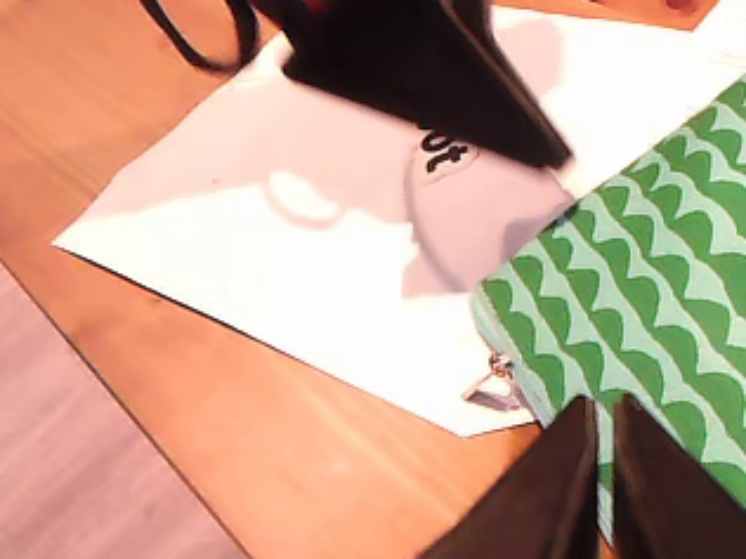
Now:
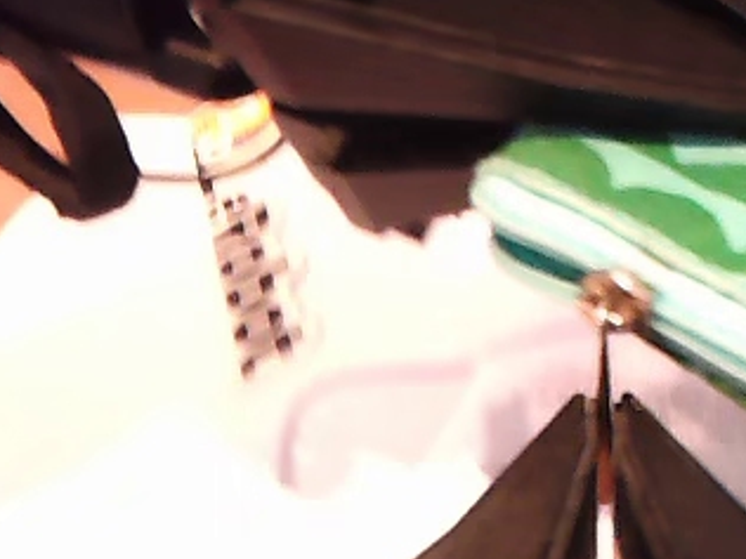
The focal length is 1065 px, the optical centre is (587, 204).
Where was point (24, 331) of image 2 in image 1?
[278, 119]
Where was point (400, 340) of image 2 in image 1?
hidden
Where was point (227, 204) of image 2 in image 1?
hidden
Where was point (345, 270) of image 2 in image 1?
hidden
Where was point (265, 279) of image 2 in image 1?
hidden
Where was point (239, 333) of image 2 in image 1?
[425, 140]
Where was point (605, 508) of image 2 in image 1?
moved
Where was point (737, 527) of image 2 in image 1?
on the gripper
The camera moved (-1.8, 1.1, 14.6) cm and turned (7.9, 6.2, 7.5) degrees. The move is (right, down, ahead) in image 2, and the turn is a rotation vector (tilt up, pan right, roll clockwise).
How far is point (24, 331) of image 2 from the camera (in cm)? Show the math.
Same point in image 1: (278, 119)
Lens distortion: small
With the camera's turn undone = (278, 119) rotated by (-7.9, -6.2, -7.5) degrees = (149, 316)
Shift in x = 149 - 24 = 125 px
Pixels from centre = 149 - 587 = -438 px
Depth = (focal length * move right - pixels from centre * move ahead) / shift = (1065 * (-1.8) - (-438) * 14.6) / 125 = (-1917 - (-6394.8)) / 125 = 4477.8 / 125 = 35.8 cm
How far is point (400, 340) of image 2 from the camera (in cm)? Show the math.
Same point in image 1: hidden, so can't triangulate
Depth by eye ≈ 29.9 cm
